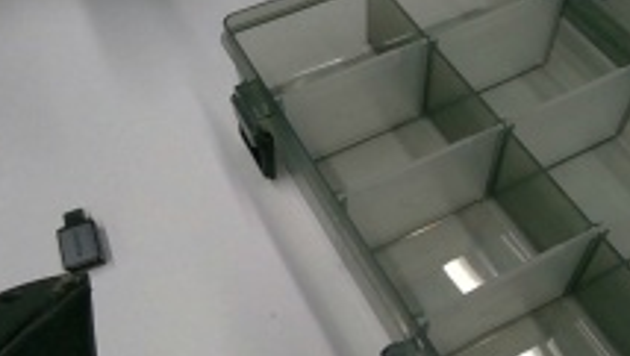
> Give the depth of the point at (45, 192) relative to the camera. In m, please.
0.266 m.
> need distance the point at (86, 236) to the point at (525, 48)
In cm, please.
19.2 cm.
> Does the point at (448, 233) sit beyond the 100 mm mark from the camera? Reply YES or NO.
YES.
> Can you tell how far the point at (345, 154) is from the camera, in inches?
10.4 in.
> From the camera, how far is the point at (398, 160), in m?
0.261 m.
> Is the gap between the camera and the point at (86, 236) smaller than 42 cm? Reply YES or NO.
YES.
